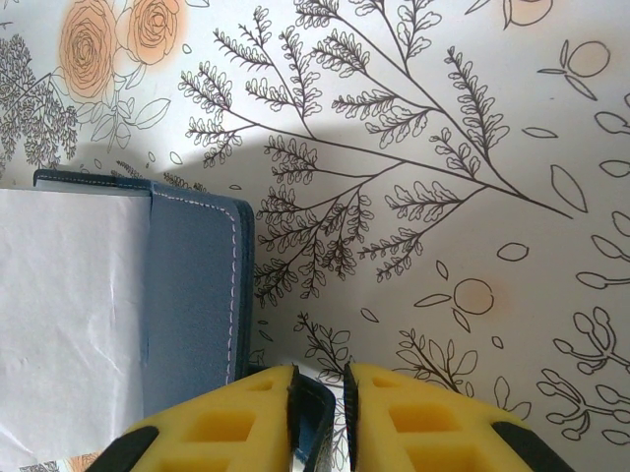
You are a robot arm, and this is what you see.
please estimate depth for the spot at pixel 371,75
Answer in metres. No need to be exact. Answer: 0.10
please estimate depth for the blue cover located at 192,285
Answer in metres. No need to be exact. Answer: 0.10
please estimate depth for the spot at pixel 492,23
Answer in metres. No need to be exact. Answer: 0.08
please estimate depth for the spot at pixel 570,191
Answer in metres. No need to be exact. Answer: 0.08
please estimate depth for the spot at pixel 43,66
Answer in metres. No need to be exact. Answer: 0.17
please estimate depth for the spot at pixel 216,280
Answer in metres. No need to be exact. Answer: 0.09
